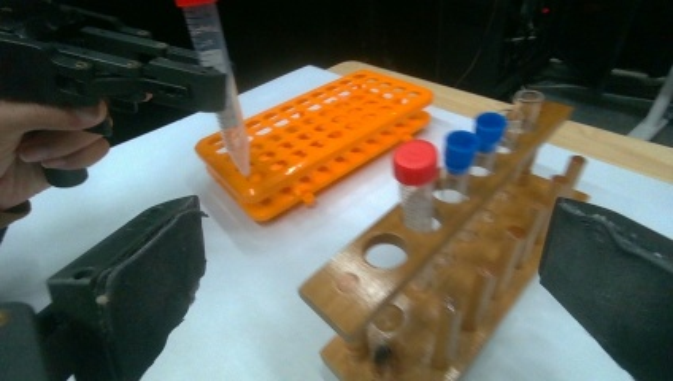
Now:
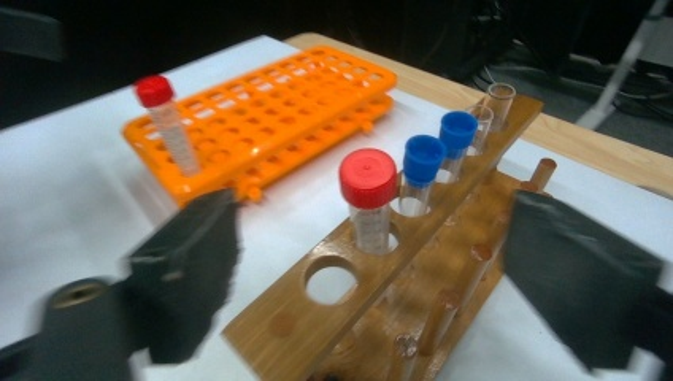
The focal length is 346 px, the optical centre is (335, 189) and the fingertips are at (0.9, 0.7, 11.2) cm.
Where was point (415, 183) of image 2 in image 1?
[453, 170]
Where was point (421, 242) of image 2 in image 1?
[460, 222]
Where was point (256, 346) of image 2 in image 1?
[328, 298]
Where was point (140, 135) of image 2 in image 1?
[211, 150]
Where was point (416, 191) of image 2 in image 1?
[455, 181]
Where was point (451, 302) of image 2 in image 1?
[490, 270]
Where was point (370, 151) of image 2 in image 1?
[417, 142]
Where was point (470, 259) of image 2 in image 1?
[506, 239]
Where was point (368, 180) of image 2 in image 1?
[415, 162]
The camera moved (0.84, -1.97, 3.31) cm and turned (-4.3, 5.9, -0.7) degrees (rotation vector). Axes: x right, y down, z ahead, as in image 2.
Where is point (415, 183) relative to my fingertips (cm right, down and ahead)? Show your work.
Match in image 1: (453, 170)
Lens distortion: small
With the camera's turn undone = (453, 170) rotated by (4.3, -5.9, 0.7) degrees = (415, 146)
Disparity in y = 146 - 183 = -37 px
Pixels from centre = 146 - 189 = -43 px
Depth = (focal length * move down - pixels from centre * move ahead) / disparity = (346 * (-1.97) - (-43) * 3.31) / (-37) = (-681.62 - (-142.33)) / (-37) = -539.29 / (-37) = 14.6 cm
Right of the camera = (x - centre x) * depth / focal length = (415 - 335) * 14.6 / 346 = 3.4 cm
Down from the camera = (y - centre y) * depth / focal length = (183 - 189) * 14.6 / 346 = -0.3 cm
Offset = (right, down, depth) - fingertips = (3.4, -0.3, 14.6) - (0.9, 0.7, 11.2) = (2.5, -1.0, 3.4) cm
Between the fingers? no
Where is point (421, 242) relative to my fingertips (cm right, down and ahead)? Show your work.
Match in image 1: (460, 222)
Lens distortion: small
With the camera's turn undone = (460, 222) rotated by (4.3, -5.9, 0.7) degrees = (420, 197)
Disparity in y = 197 - 242 = -45 px
Pixels from centre = 197 - 189 = 8 px
Depth = (focal length * move down - pixels from centre * move ahead) / disparity = (346 * (-1.97) - 8 * 3.31) / (-45) = (-681.62 - 26.48) / (-45) = -708.1 / (-45) = 15.7 cm
Right of the camera = (x - centre x) * depth / focal length = (421 - 335) * 15.7 / 346 = 3.9 cm
Down from the camera = (y - centre y) * depth / focal length = (242 - 189) * 15.7 / 346 = 2.4 cm
Offset = (right, down, depth) - fingertips = (3.9, 2.4, 15.7) - (0.9, 0.7, 11.2) = (3.0, 1.7, 4.5) cm
Between the fingers? no
